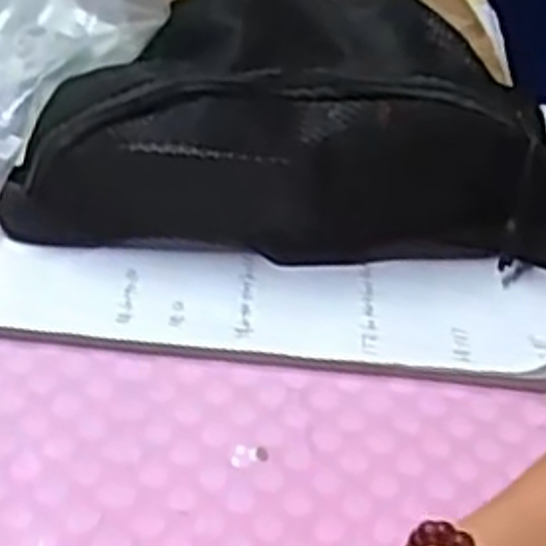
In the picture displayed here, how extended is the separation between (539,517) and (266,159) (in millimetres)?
253

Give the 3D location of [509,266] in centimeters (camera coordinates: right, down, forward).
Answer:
(11.6, -0.3, 57.8)

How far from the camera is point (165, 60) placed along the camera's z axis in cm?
60.8

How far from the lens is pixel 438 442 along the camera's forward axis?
0.51 metres

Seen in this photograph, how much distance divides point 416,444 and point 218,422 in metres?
0.09

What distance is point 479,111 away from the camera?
0.56 m

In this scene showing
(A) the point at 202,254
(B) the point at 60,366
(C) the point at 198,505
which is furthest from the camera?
(A) the point at 202,254

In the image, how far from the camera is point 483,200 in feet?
1.85

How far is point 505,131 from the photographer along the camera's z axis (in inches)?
22.14

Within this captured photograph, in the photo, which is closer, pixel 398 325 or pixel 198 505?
pixel 198 505

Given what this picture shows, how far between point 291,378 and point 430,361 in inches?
2.50

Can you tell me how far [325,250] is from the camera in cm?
58.0

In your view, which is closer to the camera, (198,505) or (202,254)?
(198,505)

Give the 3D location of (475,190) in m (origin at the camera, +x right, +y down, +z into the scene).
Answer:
(0.097, -0.039, 0.560)

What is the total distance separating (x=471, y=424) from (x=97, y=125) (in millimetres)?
220

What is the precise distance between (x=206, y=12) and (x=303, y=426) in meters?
0.24

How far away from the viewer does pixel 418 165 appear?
0.55m

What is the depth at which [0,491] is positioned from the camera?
478 millimetres

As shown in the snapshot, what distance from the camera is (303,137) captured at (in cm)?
54.9

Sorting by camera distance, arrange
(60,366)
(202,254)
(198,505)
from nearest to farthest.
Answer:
1. (198,505)
2. (60,366)
3. (202,254)

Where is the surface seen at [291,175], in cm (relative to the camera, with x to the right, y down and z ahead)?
(0.9, -4.6, 55.4)

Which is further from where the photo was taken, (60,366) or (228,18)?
(228,18)

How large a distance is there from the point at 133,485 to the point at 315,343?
109 mm
